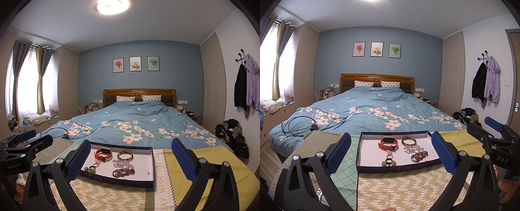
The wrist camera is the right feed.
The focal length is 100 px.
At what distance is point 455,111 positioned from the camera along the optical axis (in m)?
1.977

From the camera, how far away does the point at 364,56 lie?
2.222m

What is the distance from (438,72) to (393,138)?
8.904 ft

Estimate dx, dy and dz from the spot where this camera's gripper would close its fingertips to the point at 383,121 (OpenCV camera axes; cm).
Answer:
(-5.2, 8.4, 56.9)

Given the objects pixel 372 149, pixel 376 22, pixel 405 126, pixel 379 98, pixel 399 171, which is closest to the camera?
pixel 399 171

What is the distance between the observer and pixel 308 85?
196.5cm

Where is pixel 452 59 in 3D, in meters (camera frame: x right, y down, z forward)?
(1.544, -1.135, 1.963)

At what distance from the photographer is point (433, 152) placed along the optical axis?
0.325 metres

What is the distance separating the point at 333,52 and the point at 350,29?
793 mm

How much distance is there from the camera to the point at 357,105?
1004mm

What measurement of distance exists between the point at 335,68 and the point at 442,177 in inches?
109.96

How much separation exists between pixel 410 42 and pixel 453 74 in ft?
4.517

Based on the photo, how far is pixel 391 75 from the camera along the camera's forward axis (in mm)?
2363

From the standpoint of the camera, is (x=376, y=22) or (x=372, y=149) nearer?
(x=372, y=149)

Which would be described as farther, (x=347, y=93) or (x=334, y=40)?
(x=334, y=40)

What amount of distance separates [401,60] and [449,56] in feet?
4.239

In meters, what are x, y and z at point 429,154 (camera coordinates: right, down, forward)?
(0.142, 0.183, 0.318)

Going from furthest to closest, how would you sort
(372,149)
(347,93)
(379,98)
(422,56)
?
(422,56), (347,93), (379,98), (372,149)

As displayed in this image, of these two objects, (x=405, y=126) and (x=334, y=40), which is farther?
(x=334, y=40)

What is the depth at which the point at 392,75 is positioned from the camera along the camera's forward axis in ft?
7.750

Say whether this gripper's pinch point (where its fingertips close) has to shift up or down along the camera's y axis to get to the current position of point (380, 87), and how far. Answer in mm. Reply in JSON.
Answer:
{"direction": "up", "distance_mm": 400}

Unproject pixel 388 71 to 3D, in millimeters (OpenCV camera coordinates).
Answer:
(-71, -828, 2375)

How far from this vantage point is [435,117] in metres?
0.991

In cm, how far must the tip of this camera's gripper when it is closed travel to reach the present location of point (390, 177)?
18.3

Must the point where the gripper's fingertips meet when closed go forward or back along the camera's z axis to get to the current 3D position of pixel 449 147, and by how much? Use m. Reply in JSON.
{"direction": "back", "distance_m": 0.057}

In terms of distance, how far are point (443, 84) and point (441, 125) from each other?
2086 millimetres

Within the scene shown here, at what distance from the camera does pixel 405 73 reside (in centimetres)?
243.4
